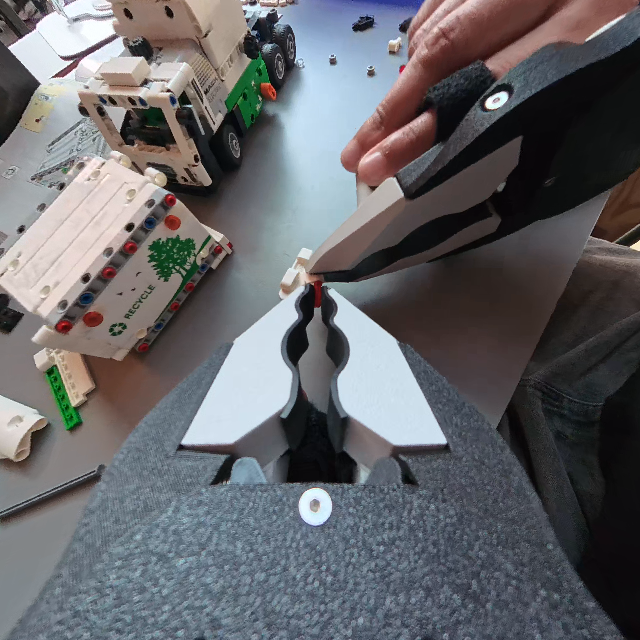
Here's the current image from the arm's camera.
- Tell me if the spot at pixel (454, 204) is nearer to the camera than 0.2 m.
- yes
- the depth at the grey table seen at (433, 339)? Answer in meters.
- 0.156 m
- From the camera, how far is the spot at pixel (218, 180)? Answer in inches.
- 8.3 in
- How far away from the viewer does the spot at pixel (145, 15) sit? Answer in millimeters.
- 170 mm
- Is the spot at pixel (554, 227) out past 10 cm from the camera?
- yes
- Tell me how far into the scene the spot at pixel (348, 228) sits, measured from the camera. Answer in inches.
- 4.9 in
